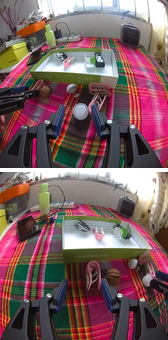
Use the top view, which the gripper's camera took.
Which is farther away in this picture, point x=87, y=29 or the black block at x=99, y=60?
point x=87, y=29
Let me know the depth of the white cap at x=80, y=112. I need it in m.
around 0.131 m
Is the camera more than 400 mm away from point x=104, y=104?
no
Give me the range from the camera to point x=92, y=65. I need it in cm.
around 24.4 cm
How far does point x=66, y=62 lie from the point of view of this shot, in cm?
around 23.6 cm
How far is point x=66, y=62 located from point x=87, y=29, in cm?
around 49.9 cm
